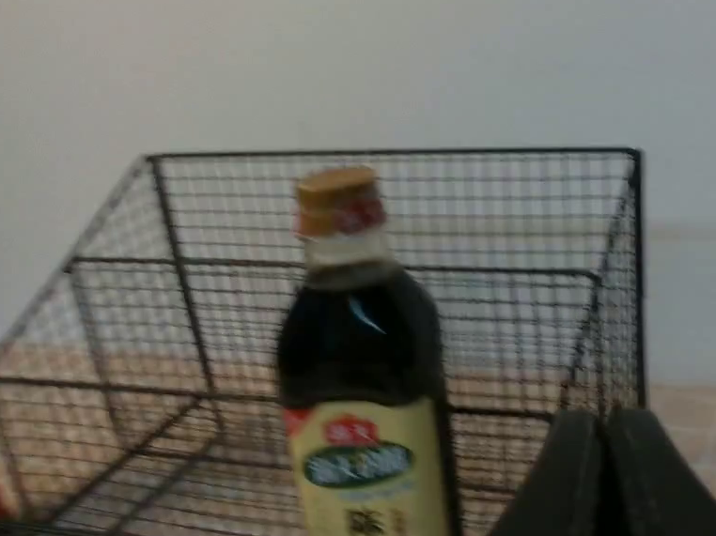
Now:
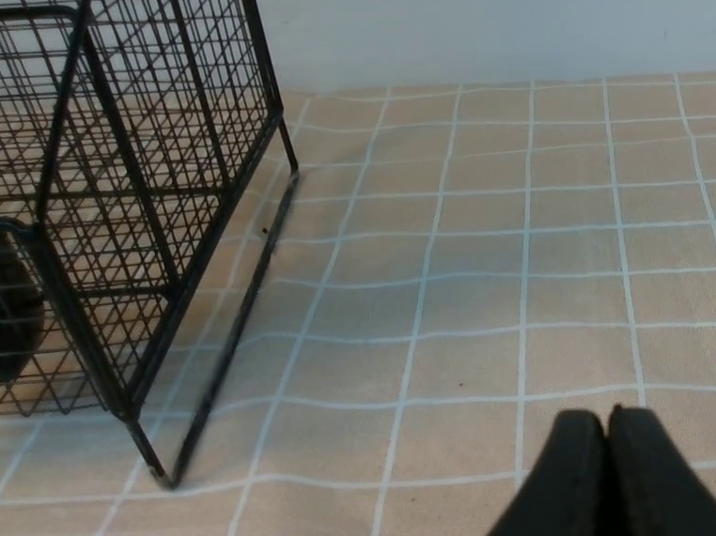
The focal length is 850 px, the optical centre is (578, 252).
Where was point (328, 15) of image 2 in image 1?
[683, 328]
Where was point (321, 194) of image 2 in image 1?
hidden
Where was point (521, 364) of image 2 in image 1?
out of view
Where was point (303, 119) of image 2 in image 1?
[653, 413]
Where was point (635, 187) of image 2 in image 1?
out of view
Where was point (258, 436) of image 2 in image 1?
out of view
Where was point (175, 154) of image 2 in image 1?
hidden
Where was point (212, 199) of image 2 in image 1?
hidden
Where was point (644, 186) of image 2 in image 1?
out of view
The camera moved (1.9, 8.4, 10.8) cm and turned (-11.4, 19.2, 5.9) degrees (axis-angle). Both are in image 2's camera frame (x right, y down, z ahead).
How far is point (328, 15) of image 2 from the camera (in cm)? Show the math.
Match in image 1: (683, 328)
Lens distortion: small
Without the rotation = (683, 328) rotated by (11.4, -19.2, -5.9) degrees = (393, 160)
Parallax in y = 160 − 15 = 145 px
Pixels from centre = 160 − 252 = -92 px
Depth = (focal length × move down − pixels from centre × move ahead) ÷ parallax = (850 × 8.4 − (-92) × 10.8) ÷ 145 = (7140 − (-993.6)) ÷ 145 = 8133.6 ÷ 145 = 56.1 cm
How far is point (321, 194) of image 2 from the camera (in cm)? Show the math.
Match in image 1: hidden, so can't triangulate
Estimated depth ≈ 47.9 cm
